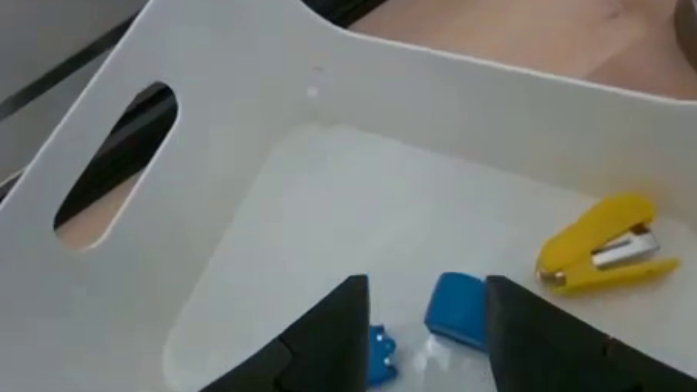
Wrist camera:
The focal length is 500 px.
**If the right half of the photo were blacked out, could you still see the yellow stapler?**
No

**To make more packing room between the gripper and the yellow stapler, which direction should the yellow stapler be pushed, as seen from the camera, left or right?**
Right

